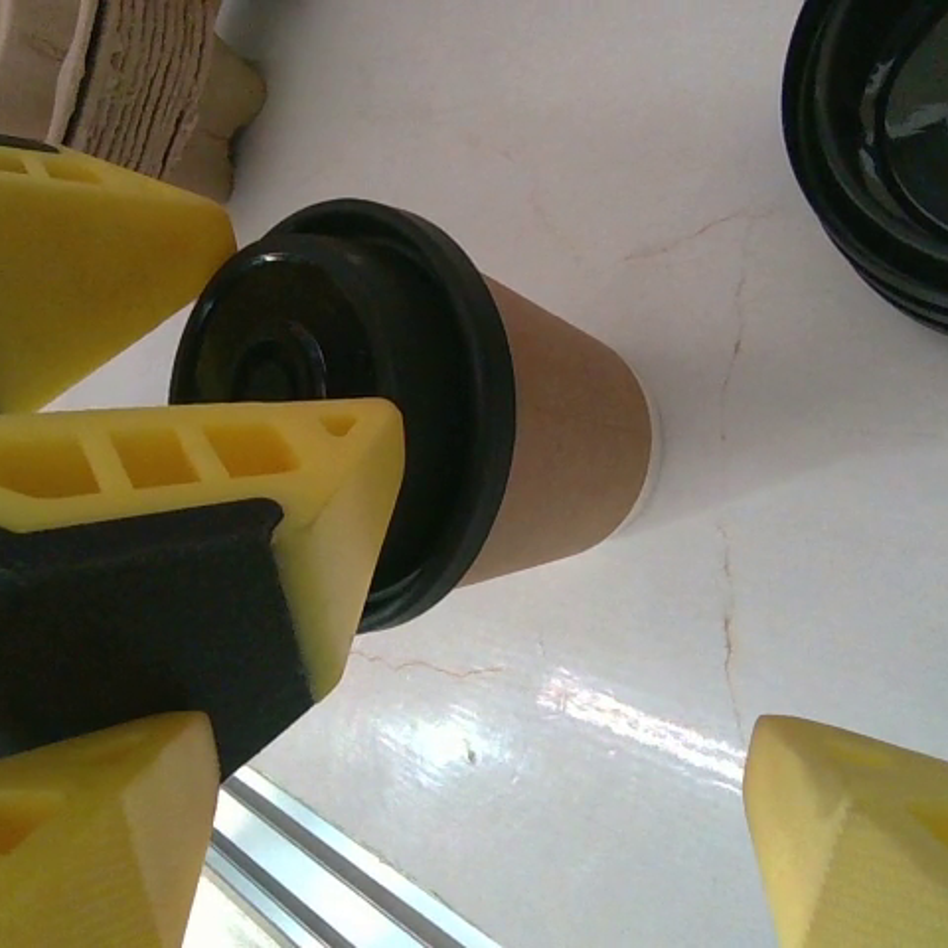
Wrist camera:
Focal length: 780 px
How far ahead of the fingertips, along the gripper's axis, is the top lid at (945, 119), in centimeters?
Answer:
Approximately 9.1 cm.
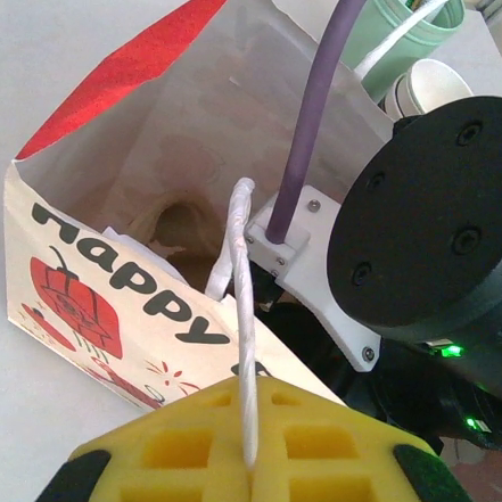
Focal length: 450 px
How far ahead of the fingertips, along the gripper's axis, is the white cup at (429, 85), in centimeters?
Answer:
Approximately 38.3 cm.
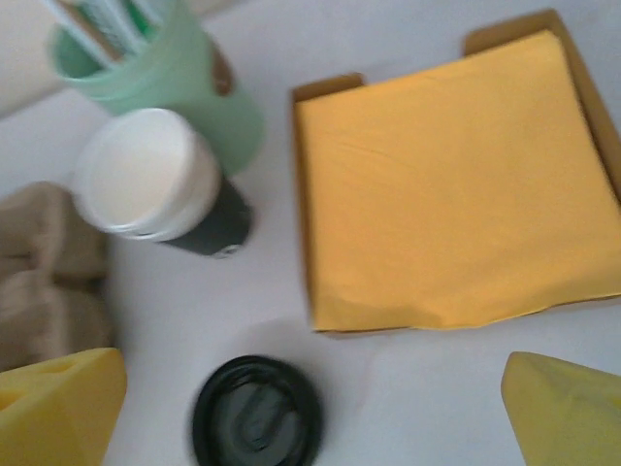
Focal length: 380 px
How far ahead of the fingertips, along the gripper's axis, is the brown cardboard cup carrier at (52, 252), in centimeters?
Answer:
Approximately 20.8 cm.
